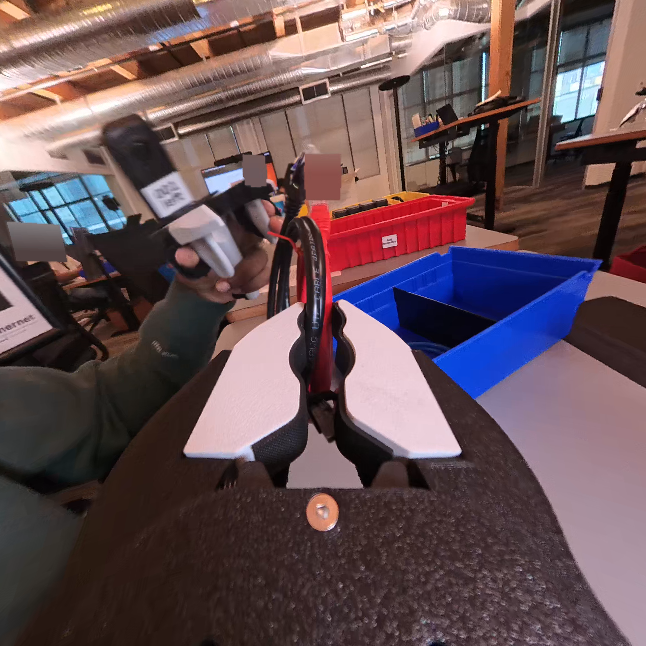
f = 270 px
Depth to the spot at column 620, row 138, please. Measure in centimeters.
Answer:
Depth: 130.3 centimeters.
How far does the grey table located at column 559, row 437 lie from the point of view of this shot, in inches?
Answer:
Around 10.0 inches.
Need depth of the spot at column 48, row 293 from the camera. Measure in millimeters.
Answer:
1575 millimeters from the camera.
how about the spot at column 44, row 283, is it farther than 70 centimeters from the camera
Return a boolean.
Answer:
true
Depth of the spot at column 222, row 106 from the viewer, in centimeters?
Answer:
About 493.9 centimeters from the camera.
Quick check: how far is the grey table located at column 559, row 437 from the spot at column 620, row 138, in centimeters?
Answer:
Looks like 188.4 centimeters.
